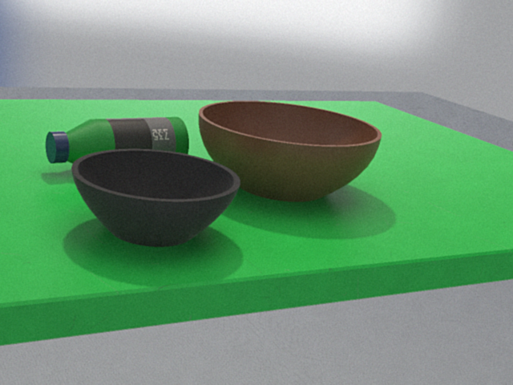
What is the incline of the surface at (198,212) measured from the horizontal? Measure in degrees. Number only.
67
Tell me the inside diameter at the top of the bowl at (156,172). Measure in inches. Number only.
4.8
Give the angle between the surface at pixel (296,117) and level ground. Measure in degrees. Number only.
78
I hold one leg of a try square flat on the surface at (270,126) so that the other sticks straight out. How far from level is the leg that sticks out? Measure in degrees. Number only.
24
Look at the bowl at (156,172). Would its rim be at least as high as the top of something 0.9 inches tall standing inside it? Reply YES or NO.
YES.
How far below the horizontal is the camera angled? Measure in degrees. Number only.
18
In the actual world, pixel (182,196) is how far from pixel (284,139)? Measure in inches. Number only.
8.3
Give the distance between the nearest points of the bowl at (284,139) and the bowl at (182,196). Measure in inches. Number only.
1.5
